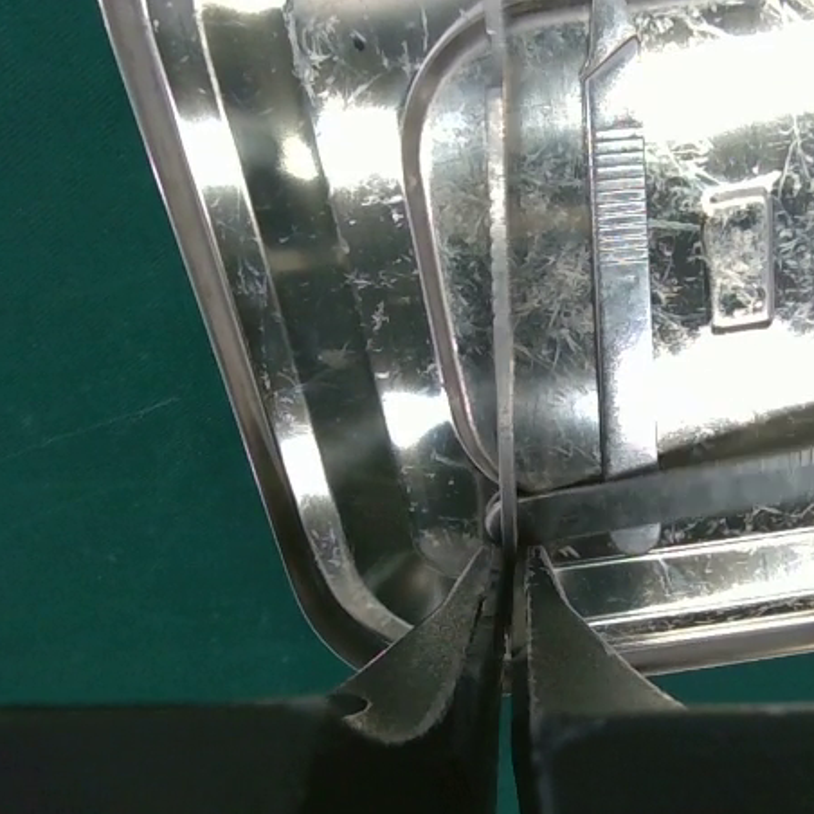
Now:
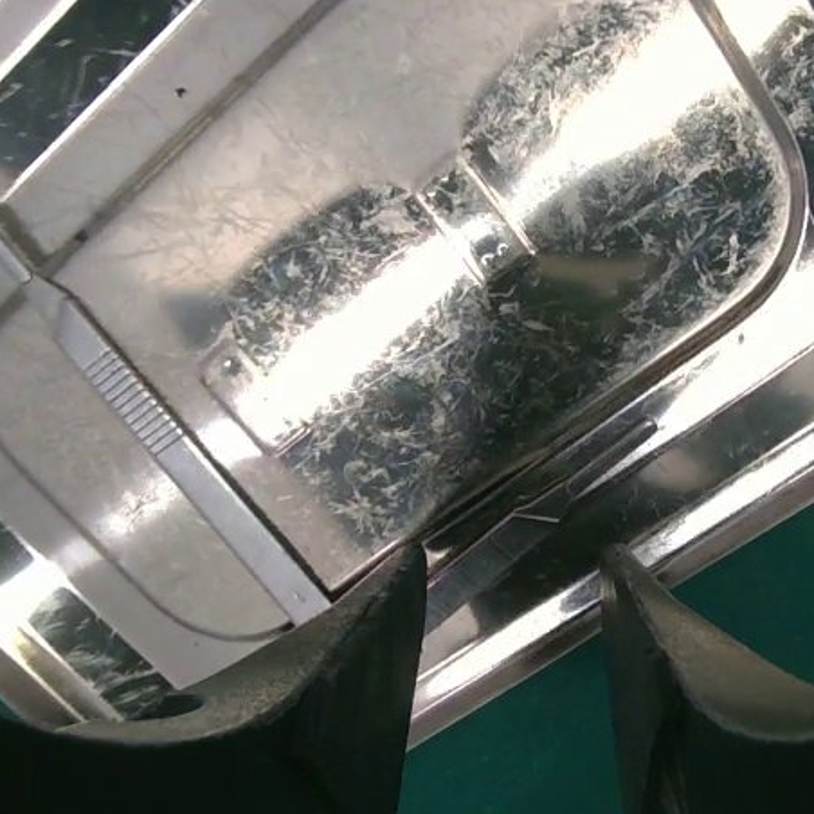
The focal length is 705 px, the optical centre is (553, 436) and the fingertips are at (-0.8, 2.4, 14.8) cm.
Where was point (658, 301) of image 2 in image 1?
out of view
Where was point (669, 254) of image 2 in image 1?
out of view
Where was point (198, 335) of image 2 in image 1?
[735, 166]
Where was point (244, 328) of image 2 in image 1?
[786, 187]
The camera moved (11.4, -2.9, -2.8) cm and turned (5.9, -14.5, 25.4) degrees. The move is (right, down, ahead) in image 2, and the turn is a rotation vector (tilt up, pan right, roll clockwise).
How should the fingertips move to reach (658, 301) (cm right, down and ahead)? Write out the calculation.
Same point in image 1: out of view, so can't triangulate
Estimated depth ~ 13.7 cm
Right of the camera = (x - centre x) * depth / focal length = (658 - 553) * 13.7 / 705 = 2.0 cm
Down from the camera = (y - centre y) * depth / focal length = (301 - 436) * 13.7 / 705 = -2.6 cm
Offset = (right, down, depth) - fingertips = (2.0, -2.6, 13.7) - (-0.8, 2.4, 14.8) = (2.8, -5.0, -1.1) cm
Would the fingertips close on that exact spot? no
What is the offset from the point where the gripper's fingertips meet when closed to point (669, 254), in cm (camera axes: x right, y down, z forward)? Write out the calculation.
Same point in image 1: out of view, so can't triangulate
Estimated depth ~ 13.5 cm
Right of the camera = (x - centre x) * depth / focal length = (669 - 553) * 13.5 / 705 = 2.2 cm
Down from the camera = (y - centre y) * depth / focal length = (254 - 436) * 13.5 / 705 = -3.5 cm
Offset = (right, down, depth) - fingertips = (2.2, -3.5, 13.5) - (-0.8, 2.4, 14.8) = (3.0, -5.9, -1.3) cm
Would the fingertips close on that exact spot? no
